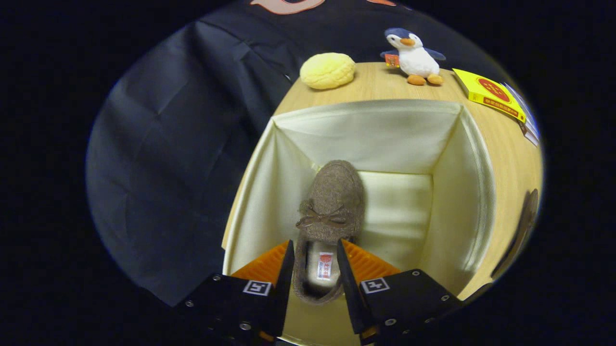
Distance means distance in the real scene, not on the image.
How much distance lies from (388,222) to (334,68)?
41.5cm

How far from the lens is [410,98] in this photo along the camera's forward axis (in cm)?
28.3

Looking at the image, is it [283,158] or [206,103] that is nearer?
[283,158]

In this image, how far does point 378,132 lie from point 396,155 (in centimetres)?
5.2

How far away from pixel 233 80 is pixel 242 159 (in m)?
0.451

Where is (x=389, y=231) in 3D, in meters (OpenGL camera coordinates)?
(0.112, -0.088, -0.201)

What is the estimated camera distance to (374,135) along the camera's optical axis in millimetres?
164

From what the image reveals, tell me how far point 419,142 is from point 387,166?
0.234ft

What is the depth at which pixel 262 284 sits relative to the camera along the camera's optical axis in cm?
6.4

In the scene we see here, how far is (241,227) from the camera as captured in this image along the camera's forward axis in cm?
13.6

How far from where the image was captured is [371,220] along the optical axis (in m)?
0.219

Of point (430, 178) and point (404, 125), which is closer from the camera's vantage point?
point (404, 125)

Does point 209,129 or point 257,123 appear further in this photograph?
point 257,123

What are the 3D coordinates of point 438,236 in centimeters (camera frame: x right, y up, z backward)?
(14.9, -7.8, -12.9)

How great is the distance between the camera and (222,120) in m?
0.546

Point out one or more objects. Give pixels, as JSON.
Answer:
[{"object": "open cream storage box", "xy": [452, 202]}, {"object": "wooden table", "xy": [505, 158]}]

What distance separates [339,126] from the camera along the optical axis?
0.164 m

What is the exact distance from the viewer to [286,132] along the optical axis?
18.8 centimetres
